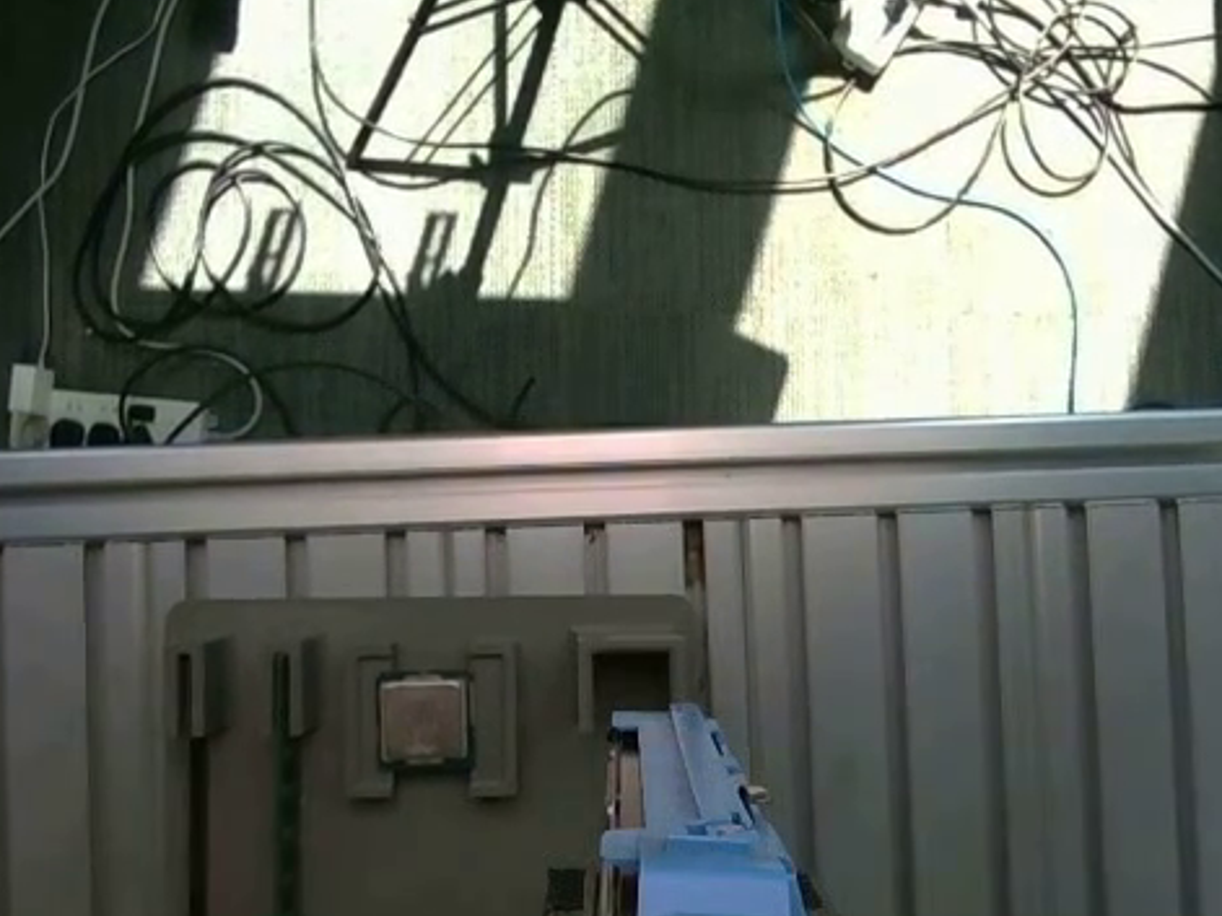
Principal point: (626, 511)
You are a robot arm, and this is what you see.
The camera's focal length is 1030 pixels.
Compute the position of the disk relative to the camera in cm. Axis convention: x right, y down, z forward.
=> (0.7, 4.3, 12.1)
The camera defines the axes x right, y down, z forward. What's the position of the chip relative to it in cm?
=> (-7.8, 7.9, 38.9)
